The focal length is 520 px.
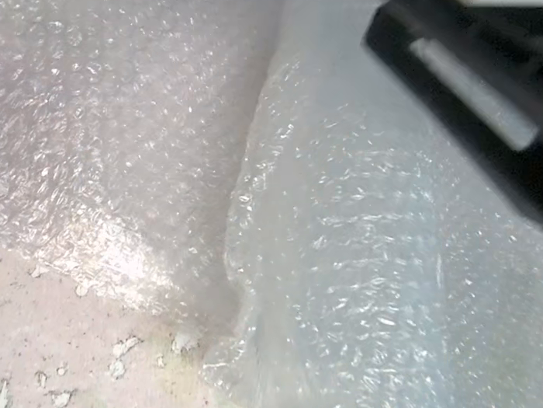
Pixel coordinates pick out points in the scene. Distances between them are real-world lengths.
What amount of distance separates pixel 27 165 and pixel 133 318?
8.9 centimetres

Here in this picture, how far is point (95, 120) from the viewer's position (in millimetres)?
249

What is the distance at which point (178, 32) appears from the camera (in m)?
0.287

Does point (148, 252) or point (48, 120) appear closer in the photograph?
point (48, 120)

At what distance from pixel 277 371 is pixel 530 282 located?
0.320m

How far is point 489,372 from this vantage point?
1.453 feet

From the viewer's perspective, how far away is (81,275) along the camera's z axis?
0.241 metres

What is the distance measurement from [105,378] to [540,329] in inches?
14.84

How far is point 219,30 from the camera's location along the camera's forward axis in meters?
0.306

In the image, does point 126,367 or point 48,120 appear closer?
point 48,120

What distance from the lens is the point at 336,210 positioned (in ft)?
0.855

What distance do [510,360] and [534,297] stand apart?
62mm

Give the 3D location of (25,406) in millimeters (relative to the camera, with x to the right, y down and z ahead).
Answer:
(-108, 85, 221)

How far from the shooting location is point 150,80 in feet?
0.891

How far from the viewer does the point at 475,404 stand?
42.5 centimetres

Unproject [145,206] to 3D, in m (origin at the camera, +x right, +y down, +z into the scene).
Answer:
(-0.066, 0.002, 0.265)

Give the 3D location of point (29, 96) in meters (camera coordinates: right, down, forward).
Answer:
(-0.115, -0.047, 0.227)

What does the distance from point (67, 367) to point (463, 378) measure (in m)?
0.289

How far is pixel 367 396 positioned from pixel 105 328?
11.7 centimetres

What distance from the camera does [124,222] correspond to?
256 mm
